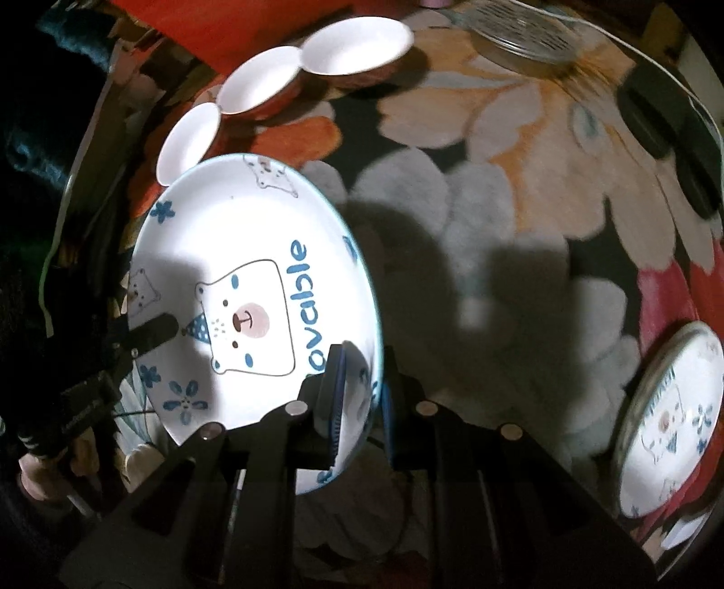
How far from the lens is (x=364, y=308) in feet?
0.348

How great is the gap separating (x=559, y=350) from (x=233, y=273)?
0.770ft

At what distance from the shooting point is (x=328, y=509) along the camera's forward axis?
0.202 metres

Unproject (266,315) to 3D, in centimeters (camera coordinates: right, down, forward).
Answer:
(-4.9, 1.4, 14.4)

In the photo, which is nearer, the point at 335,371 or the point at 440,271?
the point at 335,371

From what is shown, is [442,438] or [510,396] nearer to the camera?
[442,438]

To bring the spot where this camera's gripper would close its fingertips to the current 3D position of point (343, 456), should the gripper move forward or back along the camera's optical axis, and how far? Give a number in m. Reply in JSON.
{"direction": "back", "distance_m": 0.033}

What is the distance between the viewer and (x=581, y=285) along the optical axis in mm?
168

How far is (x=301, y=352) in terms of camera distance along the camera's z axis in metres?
0.137

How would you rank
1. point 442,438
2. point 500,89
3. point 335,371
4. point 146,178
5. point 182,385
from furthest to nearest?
point 146,178 > point 500,89 > point 182,385 > point 335,371 > point 442,438

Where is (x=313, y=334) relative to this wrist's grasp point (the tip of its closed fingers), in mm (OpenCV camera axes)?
(-22, -14, 5)

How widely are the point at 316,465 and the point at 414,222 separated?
185 millimetres

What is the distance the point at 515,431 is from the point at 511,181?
20.0 centimetres

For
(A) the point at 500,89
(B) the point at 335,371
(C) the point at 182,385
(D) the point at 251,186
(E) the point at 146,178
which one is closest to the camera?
(B) the point at 335,371

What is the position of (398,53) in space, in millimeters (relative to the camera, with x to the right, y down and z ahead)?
(36, -206, 177)

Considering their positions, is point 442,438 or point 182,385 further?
point 182,385

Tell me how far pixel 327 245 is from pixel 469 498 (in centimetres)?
10.9

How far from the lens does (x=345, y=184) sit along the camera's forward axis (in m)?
0.230

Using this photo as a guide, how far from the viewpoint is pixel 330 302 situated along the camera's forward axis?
0.129m

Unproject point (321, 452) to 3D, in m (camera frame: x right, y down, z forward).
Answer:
(-0.010, 0.044, 0.065)

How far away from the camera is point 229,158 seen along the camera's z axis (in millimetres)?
114

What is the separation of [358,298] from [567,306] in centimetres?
17.3

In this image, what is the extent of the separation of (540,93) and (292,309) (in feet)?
1.013

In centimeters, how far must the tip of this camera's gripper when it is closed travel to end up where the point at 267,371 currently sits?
5.5

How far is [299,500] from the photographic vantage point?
210 mm

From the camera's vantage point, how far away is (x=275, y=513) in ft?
0.132

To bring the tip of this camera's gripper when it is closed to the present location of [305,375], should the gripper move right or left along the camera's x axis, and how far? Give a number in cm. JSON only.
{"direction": "left", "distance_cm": 2.8}
